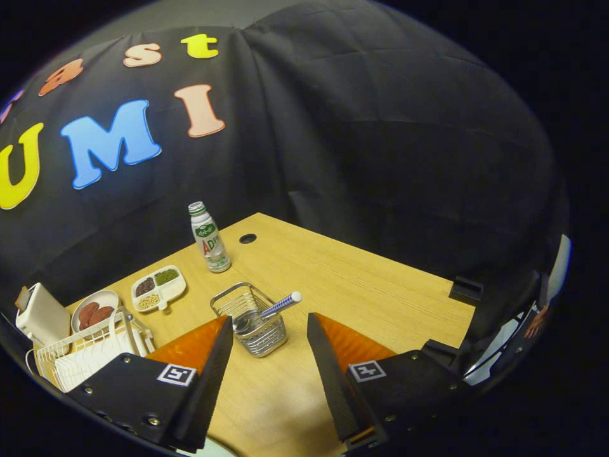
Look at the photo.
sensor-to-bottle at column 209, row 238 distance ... 421 millimetres
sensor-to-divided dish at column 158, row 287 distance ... 400 millimetres
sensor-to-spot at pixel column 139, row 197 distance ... 563 millimetres
